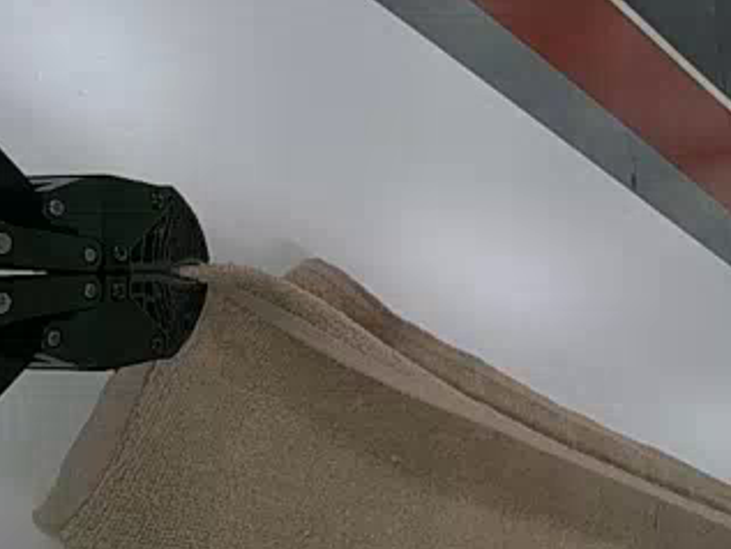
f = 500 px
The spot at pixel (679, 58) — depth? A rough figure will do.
Around 108 inches.
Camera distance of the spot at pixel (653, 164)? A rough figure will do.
Around 87 inches.
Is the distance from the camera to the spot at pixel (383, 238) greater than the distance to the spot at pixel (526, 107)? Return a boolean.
False
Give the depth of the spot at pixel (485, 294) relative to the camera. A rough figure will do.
Around 15 inches.
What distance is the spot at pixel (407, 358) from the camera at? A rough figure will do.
Around 12 inches.
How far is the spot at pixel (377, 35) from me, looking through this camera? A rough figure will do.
Around 16 inches.
